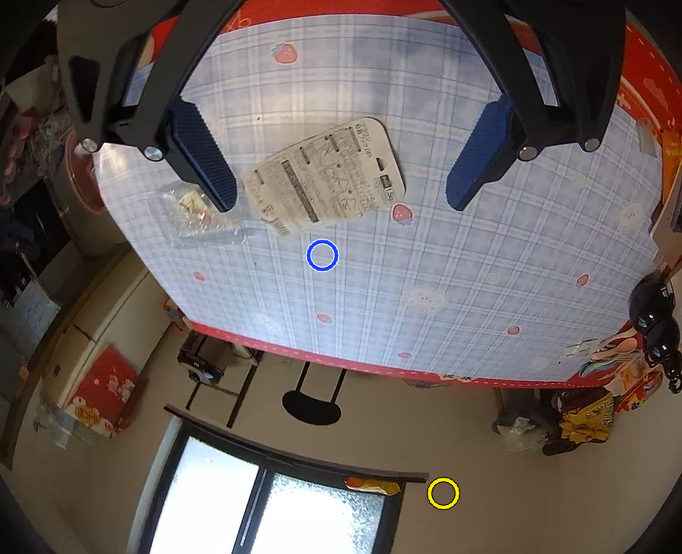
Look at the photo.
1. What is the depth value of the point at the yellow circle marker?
approximately 814 mm
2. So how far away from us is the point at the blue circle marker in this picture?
approximately 369 mm
